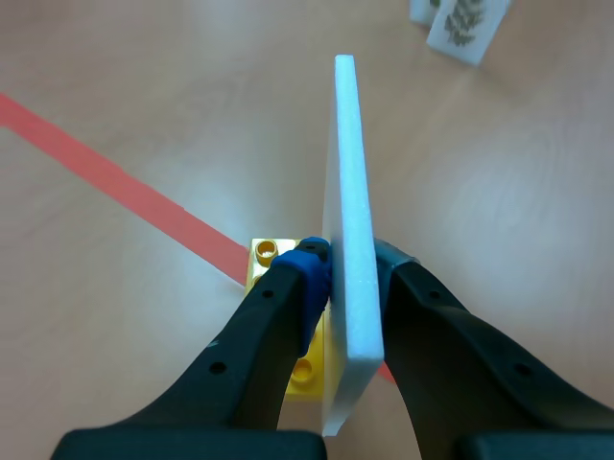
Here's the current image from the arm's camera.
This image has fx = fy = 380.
closer one (the spot at pixel (428, 172), the spot at pixel (73, 22)):
The spot at pixel (428, 172)
closer one (the spot at pixel (147, 343), the spot at pixel (397, 218)):
The spot at pixel (147, 343)
closer one (the spot at pixel (181, 350), the spot at pixel (177, 132)):
The spot at pixel (181, 350)
lens-to-spot at pixel (70, 67) distance:
284 millimetres
